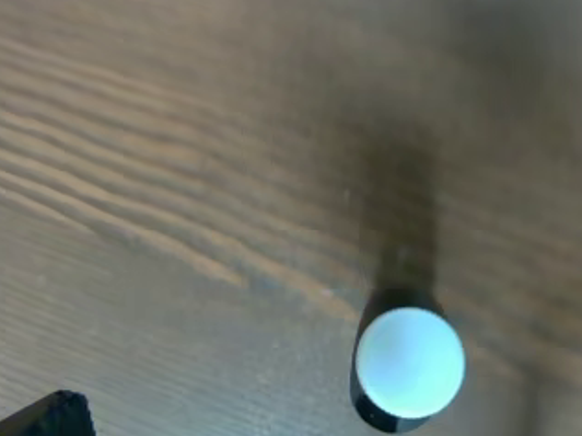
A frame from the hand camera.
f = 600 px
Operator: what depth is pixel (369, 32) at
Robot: 299 millimetres
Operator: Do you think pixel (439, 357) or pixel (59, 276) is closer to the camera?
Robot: pixel (439, 357)
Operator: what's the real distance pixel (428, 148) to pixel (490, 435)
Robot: 134 millimetres
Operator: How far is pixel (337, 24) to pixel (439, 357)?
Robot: 197 millimetres
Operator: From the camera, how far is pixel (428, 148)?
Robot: 283 millimetres
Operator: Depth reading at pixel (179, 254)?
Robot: 286 millimetres
